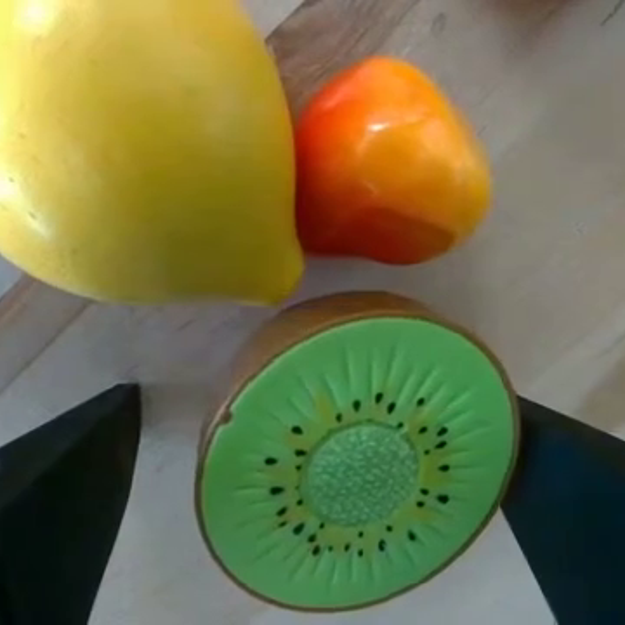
If the image were flipped left-to-right, on which side of the small orange-red fruit at pixel (391, 160) would the yellow lemon be, left or right?

right

To help someone find the small orange-red fruit at pixel (391, 160), should I tell them to look left of the yellow lemon in the image?

no

